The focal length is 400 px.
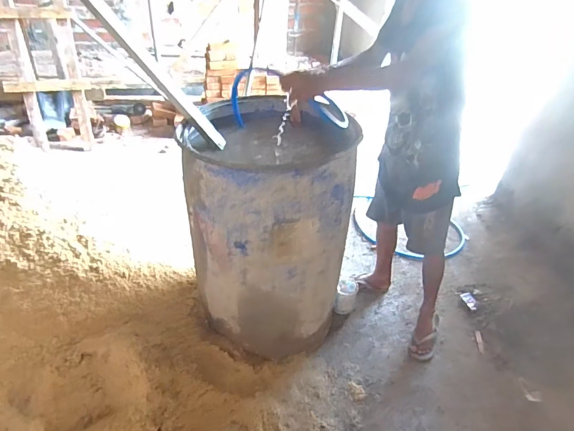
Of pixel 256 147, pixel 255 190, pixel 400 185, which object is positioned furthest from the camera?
pixel 400 185

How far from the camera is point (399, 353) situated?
1.691 m

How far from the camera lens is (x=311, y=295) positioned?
1.427 meters

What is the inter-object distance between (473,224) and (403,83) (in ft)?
4.846

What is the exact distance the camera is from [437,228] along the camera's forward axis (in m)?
1.507

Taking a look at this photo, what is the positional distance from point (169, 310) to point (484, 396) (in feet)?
4.182

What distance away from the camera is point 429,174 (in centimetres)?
144.4

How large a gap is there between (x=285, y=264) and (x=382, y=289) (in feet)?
2.695

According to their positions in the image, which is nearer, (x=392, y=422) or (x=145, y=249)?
(x=392, y=422)

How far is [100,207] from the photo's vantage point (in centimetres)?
164.4

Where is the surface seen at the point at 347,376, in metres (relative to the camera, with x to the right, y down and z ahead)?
(0.241, 0.645, 1.618)

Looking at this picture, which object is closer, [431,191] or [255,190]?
[255,190]

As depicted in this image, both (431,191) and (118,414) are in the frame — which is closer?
(118,414)

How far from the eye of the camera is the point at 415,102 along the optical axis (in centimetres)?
132.7

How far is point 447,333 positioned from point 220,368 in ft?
3.385

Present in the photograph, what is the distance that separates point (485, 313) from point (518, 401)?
0.412 meters

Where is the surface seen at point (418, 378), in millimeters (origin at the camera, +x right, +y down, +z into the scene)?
(537, 664, 1649)

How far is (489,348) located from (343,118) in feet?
4.081

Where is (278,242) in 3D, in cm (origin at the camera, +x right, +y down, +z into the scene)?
(-2.6, 8.2, 123.8)

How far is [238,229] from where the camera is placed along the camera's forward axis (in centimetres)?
121.9

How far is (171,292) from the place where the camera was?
5.412 feet

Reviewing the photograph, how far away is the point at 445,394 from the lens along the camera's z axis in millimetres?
1586

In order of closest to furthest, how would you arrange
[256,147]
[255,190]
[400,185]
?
[255,190] < [256,147] < [400,185]
